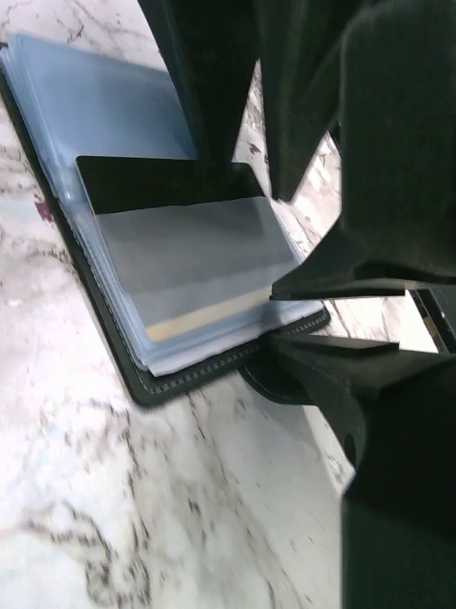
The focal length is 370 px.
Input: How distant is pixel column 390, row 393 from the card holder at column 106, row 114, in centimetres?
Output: 15.1
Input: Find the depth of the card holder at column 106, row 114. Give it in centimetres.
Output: 15.3
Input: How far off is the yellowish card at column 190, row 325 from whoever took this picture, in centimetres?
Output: 13.0
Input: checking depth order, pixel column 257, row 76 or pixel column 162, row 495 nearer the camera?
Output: pixel column 162, row 495
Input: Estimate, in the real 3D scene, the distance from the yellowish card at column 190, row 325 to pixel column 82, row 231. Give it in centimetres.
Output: 4.9
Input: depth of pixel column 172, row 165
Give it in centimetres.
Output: 15.4
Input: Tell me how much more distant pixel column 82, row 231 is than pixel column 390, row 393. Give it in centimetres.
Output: 6.2
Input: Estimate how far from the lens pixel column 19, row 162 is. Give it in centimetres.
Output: 13.4
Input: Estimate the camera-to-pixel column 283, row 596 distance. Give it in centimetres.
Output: 10.8
